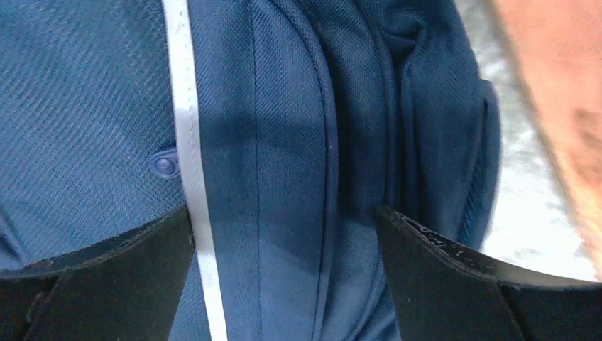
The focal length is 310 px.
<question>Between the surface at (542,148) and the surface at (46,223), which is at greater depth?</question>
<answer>the surface at (542,148)</answer>
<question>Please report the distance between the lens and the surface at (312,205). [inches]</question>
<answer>roughly 5.6 inches</answer>
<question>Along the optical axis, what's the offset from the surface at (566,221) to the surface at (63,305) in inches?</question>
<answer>roughly -6.6 inches</answer>
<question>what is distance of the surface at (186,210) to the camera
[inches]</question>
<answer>roughly 5.1 inches</answer>
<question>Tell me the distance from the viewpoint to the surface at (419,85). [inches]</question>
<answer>roughly 5.3 inches</answer>
